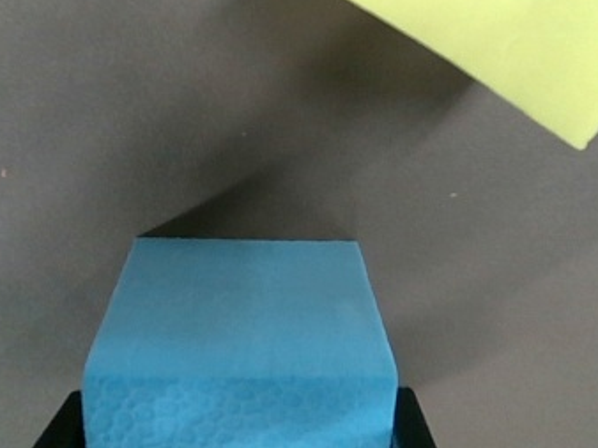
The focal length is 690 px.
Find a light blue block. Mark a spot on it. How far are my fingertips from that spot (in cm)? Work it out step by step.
Where the fingertips would meet: pixel (242, 417), depth: about 16.4 cm
Light blue block: pixel (241, 376), depth: about 12.5 cm
Ahead = object depth - fingertip depth = 12.5 - 16.4 = -3.9 cm
Right of the fingertips: about 0.2 cm
Down from the fingertips: about -2.2 cm
Total distance = sqrt(ahead^2 + right^2 + down^2) = sqrt((-3.9)^2 + 0.2^2 + (-2.2)^2) = 4.5 cm
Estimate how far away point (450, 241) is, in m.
0.184
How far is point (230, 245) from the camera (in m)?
0.179
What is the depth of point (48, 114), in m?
0.169
